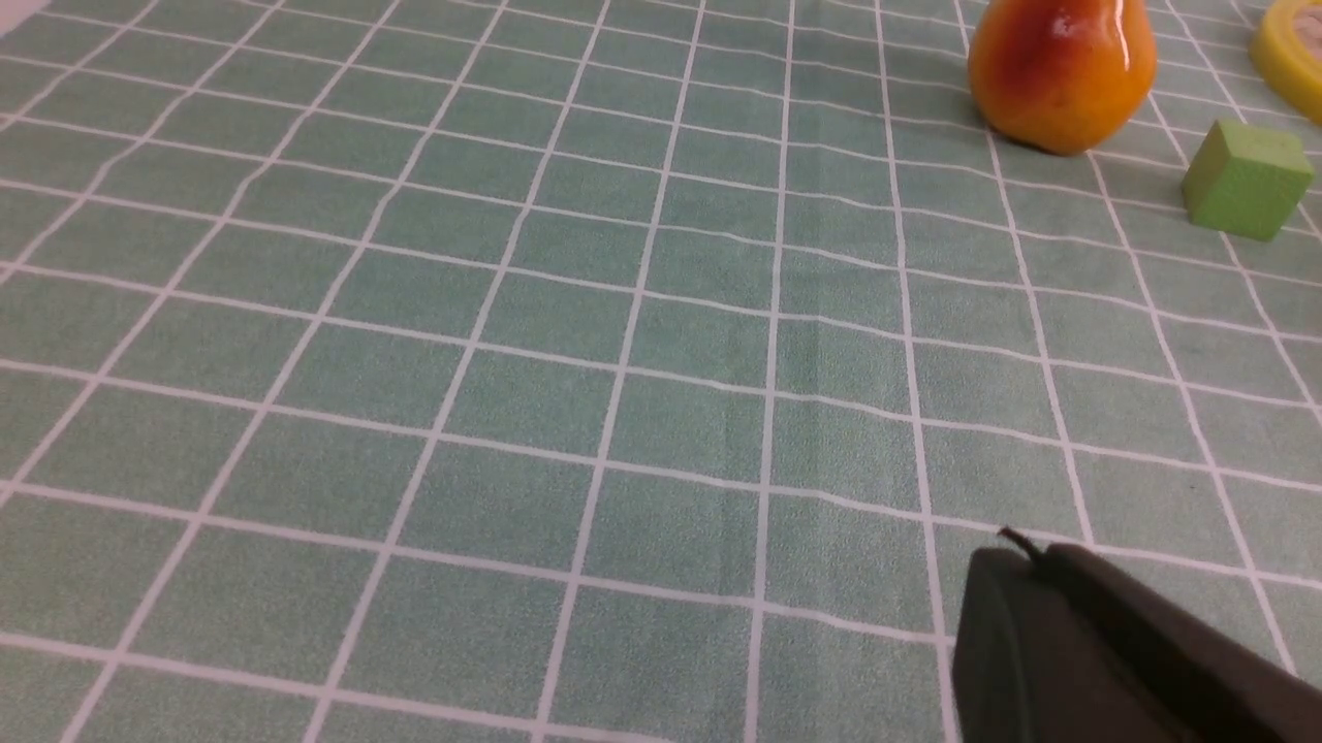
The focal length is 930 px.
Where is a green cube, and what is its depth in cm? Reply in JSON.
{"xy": [1248, 180], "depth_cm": 40.2}
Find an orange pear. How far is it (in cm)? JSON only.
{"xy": [1064, 71], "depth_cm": 40.2}
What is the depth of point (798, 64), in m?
0.48
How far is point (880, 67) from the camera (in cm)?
49.5
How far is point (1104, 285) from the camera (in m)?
0.38
